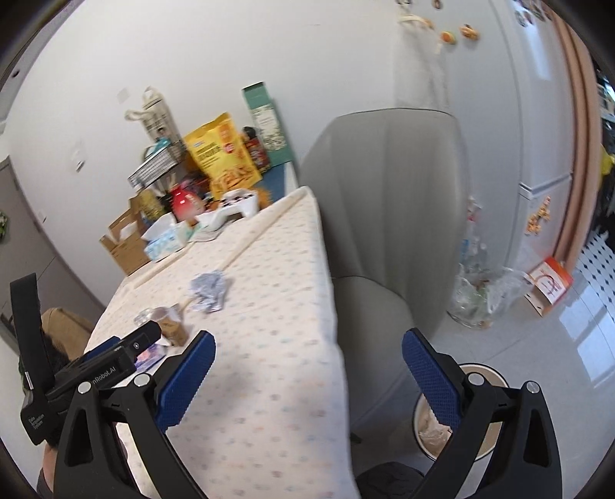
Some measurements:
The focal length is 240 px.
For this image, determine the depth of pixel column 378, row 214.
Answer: It's about 555mm away.
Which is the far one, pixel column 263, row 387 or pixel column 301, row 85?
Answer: The farther one is pixel column 301, row 85.
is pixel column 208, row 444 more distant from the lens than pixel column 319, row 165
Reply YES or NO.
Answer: NO
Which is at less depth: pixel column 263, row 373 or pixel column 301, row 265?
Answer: Pixel column 263, row 373 sits closer.
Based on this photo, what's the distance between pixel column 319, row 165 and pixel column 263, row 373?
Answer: Just about 527mm.
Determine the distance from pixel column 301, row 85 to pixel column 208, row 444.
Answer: Straight line: 1084mm.
